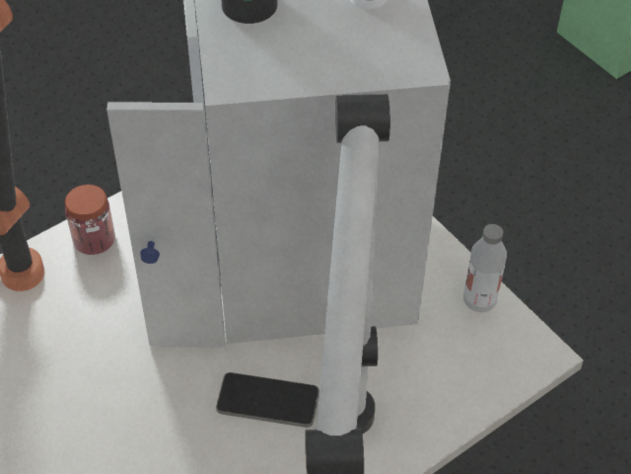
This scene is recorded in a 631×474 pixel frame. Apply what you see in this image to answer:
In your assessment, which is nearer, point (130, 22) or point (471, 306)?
point (471, 306)

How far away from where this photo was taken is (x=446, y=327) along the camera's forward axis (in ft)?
6.403

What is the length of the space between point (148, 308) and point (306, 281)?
0.245m

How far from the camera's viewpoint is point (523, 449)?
2.607 m

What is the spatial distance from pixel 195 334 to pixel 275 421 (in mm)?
190

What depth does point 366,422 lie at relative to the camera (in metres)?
1.805

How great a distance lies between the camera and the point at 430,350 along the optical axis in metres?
1.924

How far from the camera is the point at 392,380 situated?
6.194ft

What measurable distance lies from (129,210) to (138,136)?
15.1 cm

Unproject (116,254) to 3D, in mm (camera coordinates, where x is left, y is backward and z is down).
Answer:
(337, -2039, 29)

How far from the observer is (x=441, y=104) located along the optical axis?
1.561m

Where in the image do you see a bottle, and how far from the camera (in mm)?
(485,271), 1884 mm

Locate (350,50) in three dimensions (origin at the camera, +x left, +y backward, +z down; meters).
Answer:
(-0.046, -1.573, -0.243)

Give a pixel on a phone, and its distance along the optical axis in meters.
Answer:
(267, 399), 1.855 meters

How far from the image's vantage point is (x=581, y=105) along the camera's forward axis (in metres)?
3.261

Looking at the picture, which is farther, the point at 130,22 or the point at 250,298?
the point at 130,22

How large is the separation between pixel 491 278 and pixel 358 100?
58.5 centimetres

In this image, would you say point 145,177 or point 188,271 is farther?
point 188,271

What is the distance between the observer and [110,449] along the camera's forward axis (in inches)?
71.19
